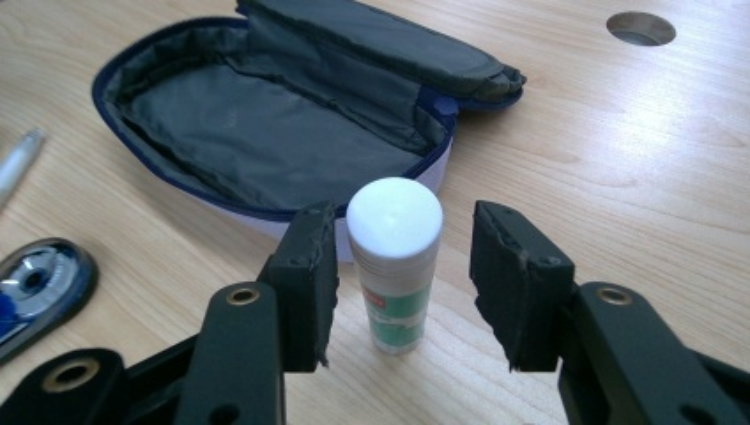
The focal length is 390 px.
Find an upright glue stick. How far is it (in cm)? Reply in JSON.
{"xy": [395, 257], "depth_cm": 8.6}
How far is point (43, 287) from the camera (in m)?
0.19
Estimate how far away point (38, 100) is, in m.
0.29
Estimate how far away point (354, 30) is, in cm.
24.5
